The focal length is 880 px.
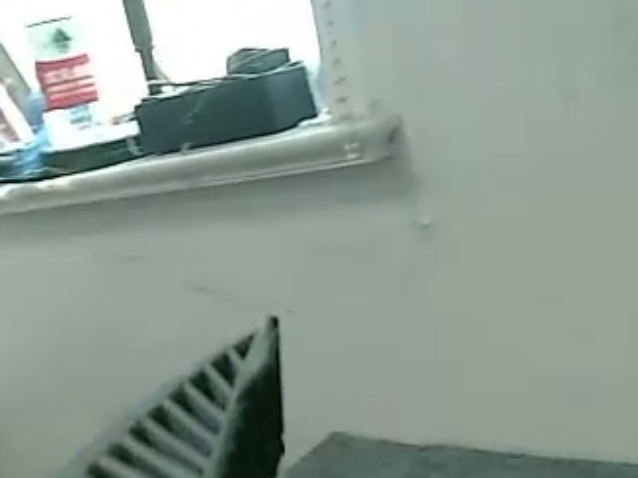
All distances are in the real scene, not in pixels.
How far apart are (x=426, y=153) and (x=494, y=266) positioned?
4.14 inches

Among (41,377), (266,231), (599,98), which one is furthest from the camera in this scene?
(41,377)

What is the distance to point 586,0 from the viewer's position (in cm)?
57.6

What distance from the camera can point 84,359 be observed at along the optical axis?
1098mm

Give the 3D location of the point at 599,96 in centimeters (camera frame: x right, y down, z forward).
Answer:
(19.2, -9.7, 58.9)

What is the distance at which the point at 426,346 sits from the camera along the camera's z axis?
0.753 m

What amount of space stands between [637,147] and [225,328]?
485mm

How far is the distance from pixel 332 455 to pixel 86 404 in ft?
1.702

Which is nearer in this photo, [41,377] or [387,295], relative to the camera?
[387,295]

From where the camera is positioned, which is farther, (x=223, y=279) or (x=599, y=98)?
(x=223, y=279)

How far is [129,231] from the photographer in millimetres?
972

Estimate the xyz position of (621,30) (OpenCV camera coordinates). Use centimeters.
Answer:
(20.0, -13.8, 56.5)

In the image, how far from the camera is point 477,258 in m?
0.695

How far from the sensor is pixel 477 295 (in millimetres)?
704

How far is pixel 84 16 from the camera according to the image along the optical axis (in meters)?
1.060

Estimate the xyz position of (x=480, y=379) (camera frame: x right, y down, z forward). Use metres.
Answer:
(0.133, 0.115, 0.722)

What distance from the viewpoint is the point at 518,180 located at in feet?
2.134

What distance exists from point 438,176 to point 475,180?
0.035 meters

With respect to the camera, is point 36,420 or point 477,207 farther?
point 36,420

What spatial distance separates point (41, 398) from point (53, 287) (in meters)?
0.181

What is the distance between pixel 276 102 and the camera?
0.809 m

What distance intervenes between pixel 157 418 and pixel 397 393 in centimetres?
70.1

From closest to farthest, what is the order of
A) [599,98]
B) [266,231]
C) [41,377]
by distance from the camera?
[599,98] → [266,231] → [41,377]
